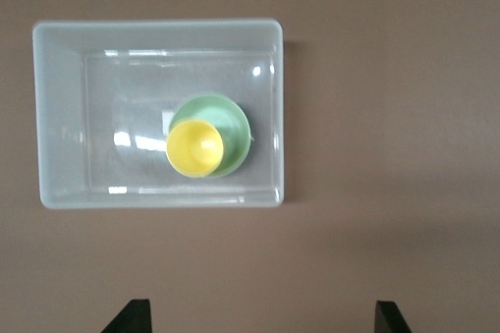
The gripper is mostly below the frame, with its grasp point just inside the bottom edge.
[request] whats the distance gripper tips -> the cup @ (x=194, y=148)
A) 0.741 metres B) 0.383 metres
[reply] B
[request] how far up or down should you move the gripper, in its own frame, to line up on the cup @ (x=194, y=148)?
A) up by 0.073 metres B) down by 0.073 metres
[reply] A
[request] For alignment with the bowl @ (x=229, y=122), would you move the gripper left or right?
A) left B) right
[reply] A
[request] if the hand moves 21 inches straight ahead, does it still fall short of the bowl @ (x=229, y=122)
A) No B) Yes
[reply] A
